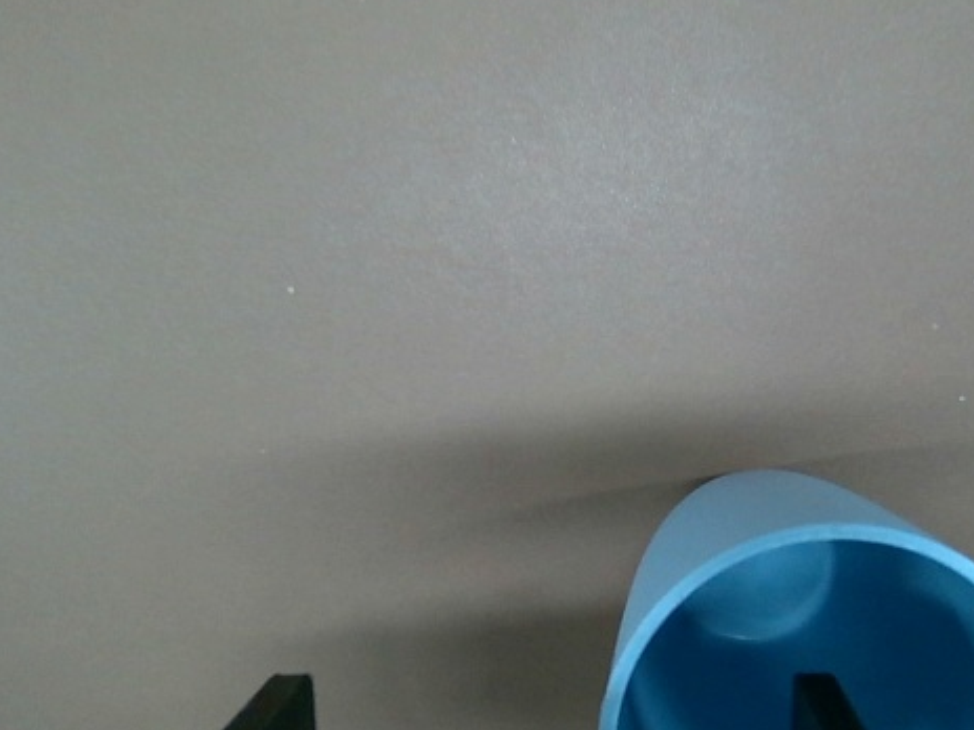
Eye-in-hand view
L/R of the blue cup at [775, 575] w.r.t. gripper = right
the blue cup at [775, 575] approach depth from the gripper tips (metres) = 0.07
